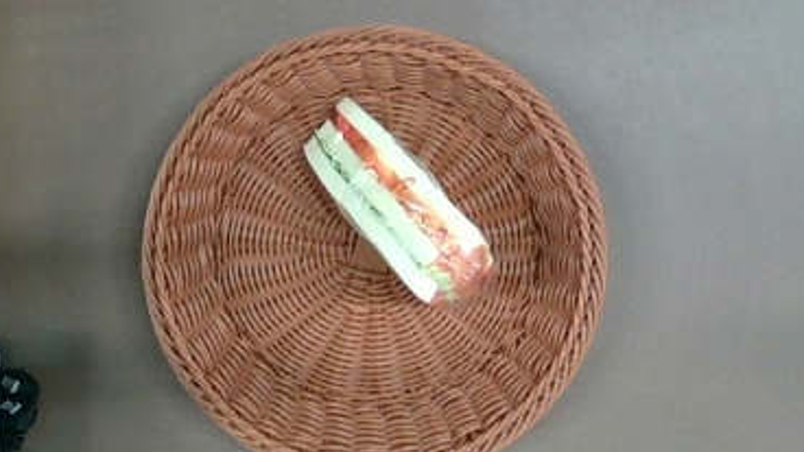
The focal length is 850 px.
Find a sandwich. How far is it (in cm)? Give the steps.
Location: (400, 204)
Edge pixels: (361, 232), (428, 174)
Size in the image = sqrt((428 - 361)^2 + (232 - 174)^2) = 89 px
Actual size ≈ 5.2 cm
Distance from the camera = focal length * actual size / size in the image = 850 * 5.2 / 89 = 49.7 cm
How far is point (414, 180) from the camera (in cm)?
49.4
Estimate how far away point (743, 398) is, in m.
0.593
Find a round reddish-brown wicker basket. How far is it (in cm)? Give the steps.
Location: (272, 350)
Edge pixels: (143, 255), (606, 255)
Size in the image = 606 - 143 = 463 px
Actual size ≈ 29.1 cm
Distance from the camera = focal length * actual size / size in the image = 850 * 29.1 / 463 = 53.4 cm
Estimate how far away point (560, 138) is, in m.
0.523
